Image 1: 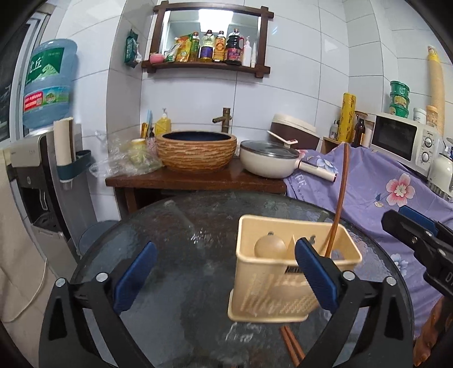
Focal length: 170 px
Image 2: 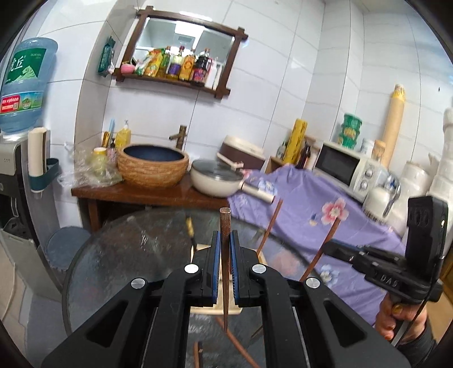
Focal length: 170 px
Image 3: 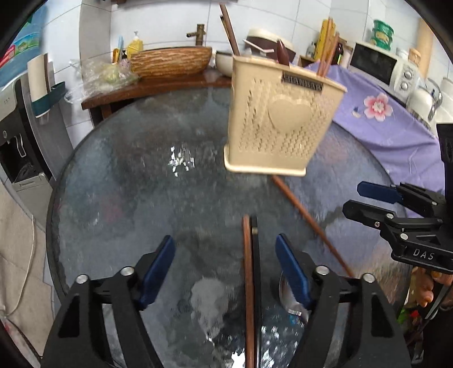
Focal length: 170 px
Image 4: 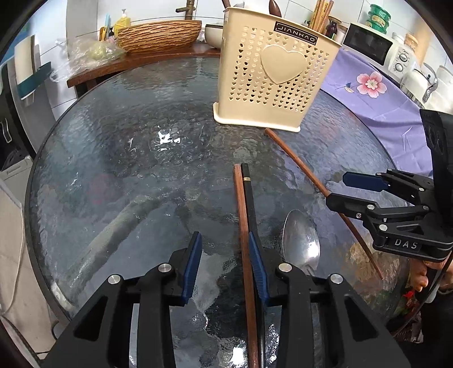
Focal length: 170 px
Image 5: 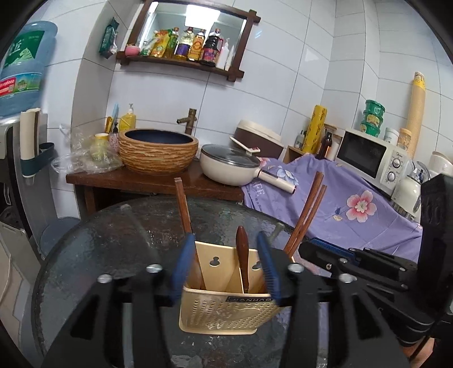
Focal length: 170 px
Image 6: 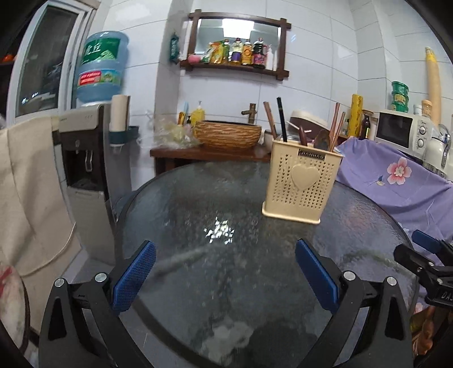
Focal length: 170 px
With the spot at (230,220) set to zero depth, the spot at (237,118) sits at eighty-six centimetres.
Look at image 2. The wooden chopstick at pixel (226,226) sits twelve centimetres from the camera.
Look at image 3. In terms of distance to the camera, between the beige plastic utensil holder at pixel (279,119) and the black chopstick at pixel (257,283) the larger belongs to the beige plastic utensil holder.
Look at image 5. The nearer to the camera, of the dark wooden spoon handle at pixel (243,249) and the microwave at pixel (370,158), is the dark wooden spoon handle.
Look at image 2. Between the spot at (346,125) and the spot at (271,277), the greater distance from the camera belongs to the spot at (346,125).
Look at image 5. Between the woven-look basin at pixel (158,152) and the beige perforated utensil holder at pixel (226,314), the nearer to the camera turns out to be the beige perforated utensil holder.
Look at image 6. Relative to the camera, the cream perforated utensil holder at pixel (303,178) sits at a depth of thirty-one centimetres.
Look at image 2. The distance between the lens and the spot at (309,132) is one hundred twenty-five centimetres.
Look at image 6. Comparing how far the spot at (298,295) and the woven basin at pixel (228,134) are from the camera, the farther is the woven basin at pixel (228,134).
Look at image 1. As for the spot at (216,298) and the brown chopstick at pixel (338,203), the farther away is the spot at (216,298).
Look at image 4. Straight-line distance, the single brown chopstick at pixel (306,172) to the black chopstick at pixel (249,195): nine centimetres.
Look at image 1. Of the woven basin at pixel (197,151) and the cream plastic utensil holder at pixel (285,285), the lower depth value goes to the cream plastic utensil holder.
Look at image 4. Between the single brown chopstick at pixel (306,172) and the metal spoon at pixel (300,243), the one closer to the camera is the metal spoon.
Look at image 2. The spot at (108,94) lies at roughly seventy-eight centimetres from the camera.
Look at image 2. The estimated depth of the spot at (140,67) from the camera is seventy-two centimetres.
